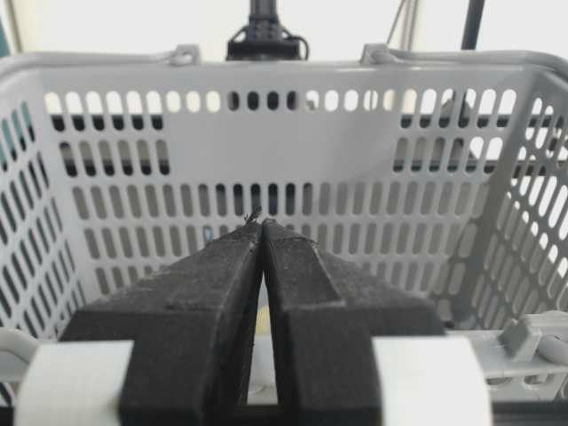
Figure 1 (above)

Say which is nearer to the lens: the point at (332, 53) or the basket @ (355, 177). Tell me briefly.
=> The closer one is the basket @ (355, 177).
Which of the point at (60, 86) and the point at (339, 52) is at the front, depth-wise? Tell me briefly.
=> The nearer one is the point at (60, 86).
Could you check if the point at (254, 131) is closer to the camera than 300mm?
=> No.
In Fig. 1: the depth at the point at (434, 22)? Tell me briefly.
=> It's roughly 1406mm from the lens.
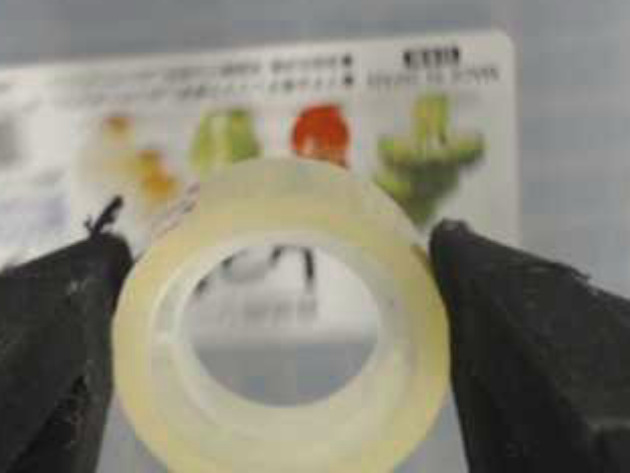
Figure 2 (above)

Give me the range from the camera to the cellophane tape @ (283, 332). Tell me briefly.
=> Roughly 229mm.
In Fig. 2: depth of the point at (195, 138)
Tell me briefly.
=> Roughly 216mm.
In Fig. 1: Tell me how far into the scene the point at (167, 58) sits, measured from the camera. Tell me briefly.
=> That's 449mm.
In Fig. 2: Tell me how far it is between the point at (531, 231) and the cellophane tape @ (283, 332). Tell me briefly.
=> roughly 47mm
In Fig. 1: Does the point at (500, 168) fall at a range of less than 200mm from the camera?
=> No.
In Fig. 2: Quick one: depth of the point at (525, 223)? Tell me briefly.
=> Its depth is about 221mm.
